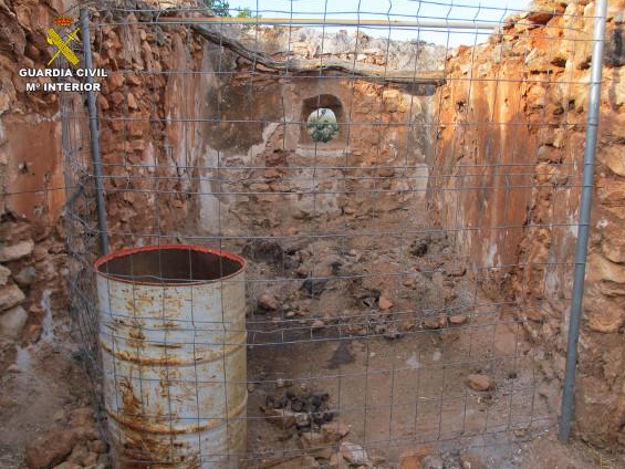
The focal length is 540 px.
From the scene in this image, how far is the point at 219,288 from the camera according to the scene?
2.27 metres

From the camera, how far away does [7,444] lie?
8.13 ft

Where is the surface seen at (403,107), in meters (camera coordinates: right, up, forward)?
(1.16, 1.61, 6.83)

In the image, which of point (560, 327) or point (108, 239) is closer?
point (560, 327)

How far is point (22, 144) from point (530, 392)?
2.98m

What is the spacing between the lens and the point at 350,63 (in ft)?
21.0

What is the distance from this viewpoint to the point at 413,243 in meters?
5.73

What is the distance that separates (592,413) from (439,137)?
419cm

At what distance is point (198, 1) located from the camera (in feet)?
19.5

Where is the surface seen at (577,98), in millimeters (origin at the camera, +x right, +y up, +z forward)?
(1304, 666, 2631)

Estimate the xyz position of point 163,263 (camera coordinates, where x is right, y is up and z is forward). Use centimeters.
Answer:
(-77, -15, 277)

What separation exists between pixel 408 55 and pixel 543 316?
510 centimetres

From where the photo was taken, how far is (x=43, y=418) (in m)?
2.63

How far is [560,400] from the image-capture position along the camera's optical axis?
2743 mm

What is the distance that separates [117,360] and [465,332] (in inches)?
98.3

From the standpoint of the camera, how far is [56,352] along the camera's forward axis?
2.85 metres

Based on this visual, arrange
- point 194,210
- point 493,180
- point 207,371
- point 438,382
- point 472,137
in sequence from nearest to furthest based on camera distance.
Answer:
1. point 207,371
2. point 438,382
3. point 493,180
4. point 472,137
5. point 194,210

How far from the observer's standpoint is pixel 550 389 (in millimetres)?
2835

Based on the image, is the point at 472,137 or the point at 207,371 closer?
the point at 207,371

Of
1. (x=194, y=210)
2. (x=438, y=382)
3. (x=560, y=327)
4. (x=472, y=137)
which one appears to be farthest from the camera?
(x=194, y=210)

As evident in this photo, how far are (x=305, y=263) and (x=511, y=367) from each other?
8.36 feet

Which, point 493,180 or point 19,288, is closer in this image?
point 19,288

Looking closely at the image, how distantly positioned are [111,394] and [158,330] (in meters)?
0.44
